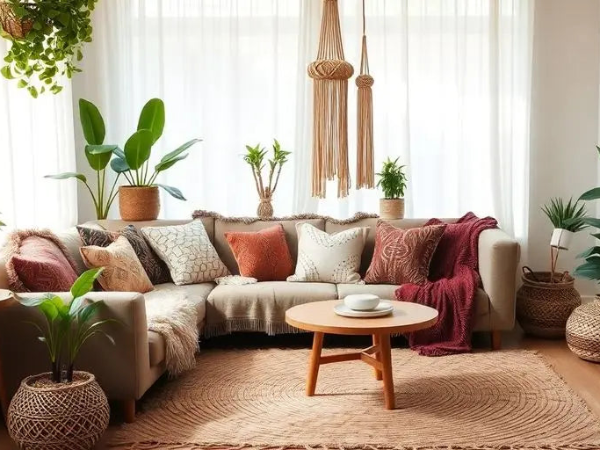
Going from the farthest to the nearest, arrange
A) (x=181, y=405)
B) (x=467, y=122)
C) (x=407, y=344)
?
(x=467, y=122), (x=407, y=344), (x=181, y=405)

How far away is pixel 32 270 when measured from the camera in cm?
337

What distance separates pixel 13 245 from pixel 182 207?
1824mm

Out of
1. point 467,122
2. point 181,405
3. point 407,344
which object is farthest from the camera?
point 467,122

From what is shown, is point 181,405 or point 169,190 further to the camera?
point 169,190

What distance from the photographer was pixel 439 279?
14.8ft

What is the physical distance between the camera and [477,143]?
522 cm

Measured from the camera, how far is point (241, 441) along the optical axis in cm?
291

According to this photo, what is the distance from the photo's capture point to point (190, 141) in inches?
206

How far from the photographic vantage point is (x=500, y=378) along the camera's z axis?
370 centimetres

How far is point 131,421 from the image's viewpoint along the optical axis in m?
3.16

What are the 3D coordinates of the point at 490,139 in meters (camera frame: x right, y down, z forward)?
(1.31, -0.59, 5.16)

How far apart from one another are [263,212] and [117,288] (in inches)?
50.8

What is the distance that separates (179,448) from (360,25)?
3.37 meters

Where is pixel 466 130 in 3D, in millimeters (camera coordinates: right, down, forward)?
(1161, -657, 5216)

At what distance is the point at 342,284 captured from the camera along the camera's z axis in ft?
14.9

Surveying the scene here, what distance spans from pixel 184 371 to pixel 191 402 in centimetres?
49

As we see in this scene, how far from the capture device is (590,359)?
4.00 metres

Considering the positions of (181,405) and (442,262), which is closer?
(181,405)

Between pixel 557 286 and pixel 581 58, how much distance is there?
5.71ft

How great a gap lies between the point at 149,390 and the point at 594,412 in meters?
2.00

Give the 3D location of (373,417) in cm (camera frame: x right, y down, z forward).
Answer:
(31, 80, 314)

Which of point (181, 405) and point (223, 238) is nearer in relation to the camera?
point (181, 405)
